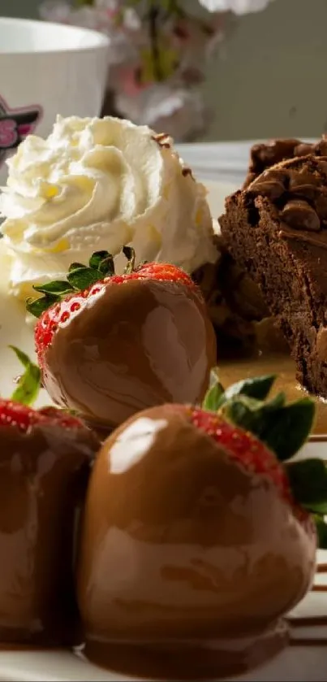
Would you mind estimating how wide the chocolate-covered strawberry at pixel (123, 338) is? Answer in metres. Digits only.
0.040
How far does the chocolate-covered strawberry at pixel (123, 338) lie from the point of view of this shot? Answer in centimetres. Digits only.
36.6
